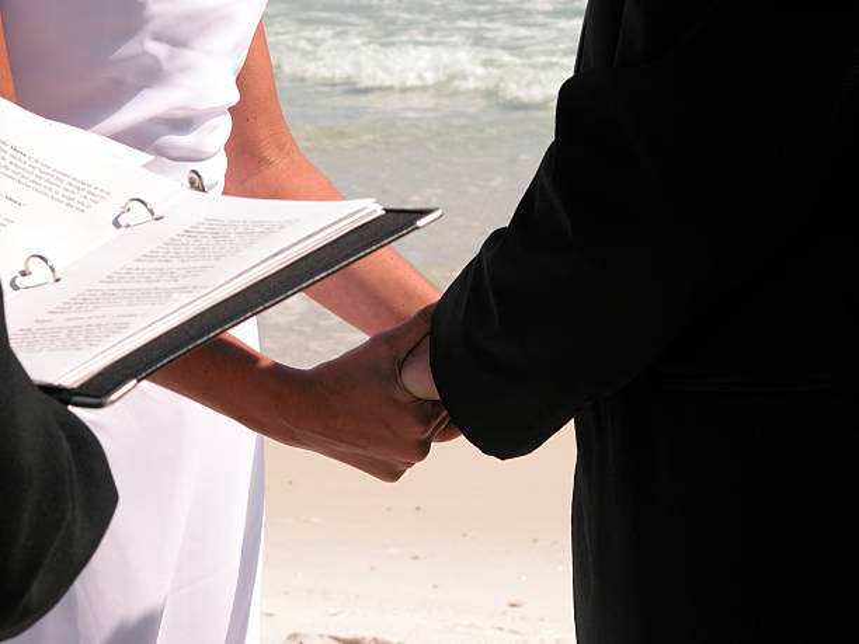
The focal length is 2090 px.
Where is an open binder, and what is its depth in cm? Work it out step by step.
Pixel: (240, 307)
Opposite edges: (66, 403), (434, 209)
Apparent size = sqrt((434 - 66)**2 + (403 - 209)**2) = 416 px
Actual size ~ 25.4 cm
Distance = focal length * actual size / apparent size = 2090 * 25.4 / 416 = 127.6 cm
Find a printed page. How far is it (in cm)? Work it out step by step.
Pixel: (164, 277)
Opposite edges: (13, 347), (367, 201)
Apparent size = sqrt((367 - 13)**2 + (347 - 201)**2) = 383 px
Actual size ~ 24.5 cm
Distance = focal length * actual size / apparent size = 2090 * 24.5 / 383 = 133.7 cm
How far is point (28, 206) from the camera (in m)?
1.409
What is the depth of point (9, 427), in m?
1.082
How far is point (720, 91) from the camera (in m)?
1.308
